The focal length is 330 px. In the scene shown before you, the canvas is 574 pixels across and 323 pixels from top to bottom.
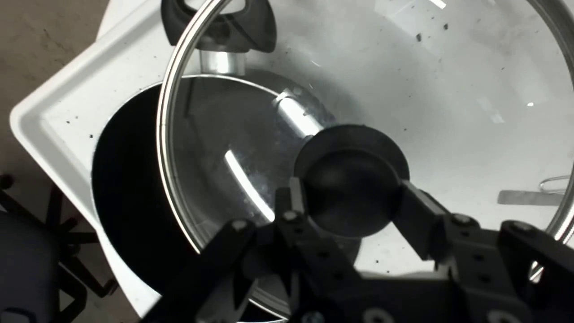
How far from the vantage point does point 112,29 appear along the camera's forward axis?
33.3cm

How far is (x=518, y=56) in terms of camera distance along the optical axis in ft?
0.958

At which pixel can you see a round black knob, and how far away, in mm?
[352,188], 158 mm

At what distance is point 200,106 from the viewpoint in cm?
22.0

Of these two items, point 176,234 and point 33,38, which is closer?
point 176,234

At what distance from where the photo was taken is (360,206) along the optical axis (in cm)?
15.9

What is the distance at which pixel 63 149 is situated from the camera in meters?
0.426

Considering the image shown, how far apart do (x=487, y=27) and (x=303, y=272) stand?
0.972 ft

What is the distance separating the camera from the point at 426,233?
132mm

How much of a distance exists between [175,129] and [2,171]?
163.6 cm

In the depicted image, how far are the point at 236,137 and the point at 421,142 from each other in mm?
207

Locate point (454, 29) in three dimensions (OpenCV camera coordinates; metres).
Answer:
(0.148, -0.118, 0.293)

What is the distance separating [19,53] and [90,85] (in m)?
1.137

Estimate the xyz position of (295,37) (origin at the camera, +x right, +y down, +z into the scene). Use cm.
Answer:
(0.7, -12.3, 32.3)

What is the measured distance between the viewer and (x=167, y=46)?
349mm

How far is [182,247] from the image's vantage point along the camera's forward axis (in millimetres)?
403

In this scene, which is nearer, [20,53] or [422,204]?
[422,204]

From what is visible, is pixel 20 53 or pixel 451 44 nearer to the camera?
pixel 451 44
